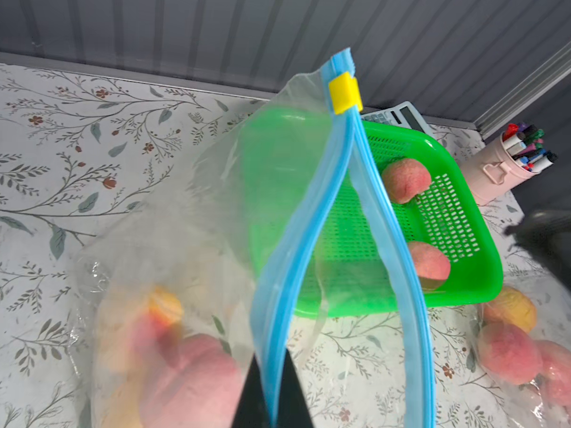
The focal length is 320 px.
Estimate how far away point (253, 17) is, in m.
0.489
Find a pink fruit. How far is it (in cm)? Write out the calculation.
Pixel: (507, 349)
Opposite edges: (495, 375), (521, 330)
Apparent span = √((521 - 495)² + (375 - 330)²) = 52 px
Actual span ≈ 6.9 cm
Distance = focal length · actual span / apparent span = 320 · 6.9 / 52 = 42.5 cm
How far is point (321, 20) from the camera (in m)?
0.518
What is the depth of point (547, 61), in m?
0.703
